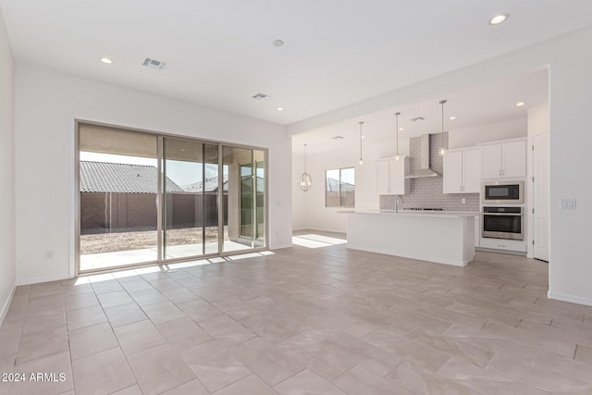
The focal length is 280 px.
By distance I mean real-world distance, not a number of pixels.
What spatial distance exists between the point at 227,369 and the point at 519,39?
4.41m

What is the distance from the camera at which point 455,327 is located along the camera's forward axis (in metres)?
2.51

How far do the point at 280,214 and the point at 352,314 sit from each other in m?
4.10

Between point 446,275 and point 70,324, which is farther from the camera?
point 446,275

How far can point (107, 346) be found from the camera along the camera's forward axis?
2215 mm

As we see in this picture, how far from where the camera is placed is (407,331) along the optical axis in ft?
8.03

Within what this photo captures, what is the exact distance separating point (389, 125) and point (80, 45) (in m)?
5.86

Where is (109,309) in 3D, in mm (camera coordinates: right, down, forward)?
(-1964, 1179, 2973)

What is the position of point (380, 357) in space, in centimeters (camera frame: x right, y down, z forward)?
(61, 116, 204)

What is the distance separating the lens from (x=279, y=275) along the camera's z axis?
14.2 ft

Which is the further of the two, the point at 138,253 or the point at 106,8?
the point at 138,253

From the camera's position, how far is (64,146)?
4.07m

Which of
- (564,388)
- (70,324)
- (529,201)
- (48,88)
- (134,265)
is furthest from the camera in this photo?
(529,201)

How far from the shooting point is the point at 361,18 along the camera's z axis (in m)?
2.86

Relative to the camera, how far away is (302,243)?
7477 millimetres

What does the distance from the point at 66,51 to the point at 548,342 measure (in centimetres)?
580

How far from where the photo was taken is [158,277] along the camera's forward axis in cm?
421

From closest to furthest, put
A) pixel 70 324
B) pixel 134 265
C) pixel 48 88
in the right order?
pixel 70 324
pixel 48 88
pixel 134 265

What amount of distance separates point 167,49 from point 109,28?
1.98 feet

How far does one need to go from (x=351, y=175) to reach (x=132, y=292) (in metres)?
7.65

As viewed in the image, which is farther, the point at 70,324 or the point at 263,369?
the point at 70,324

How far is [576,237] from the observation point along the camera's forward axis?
3.13 m

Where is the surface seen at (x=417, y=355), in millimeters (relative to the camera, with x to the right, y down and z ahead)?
(891, 1158, 2066)
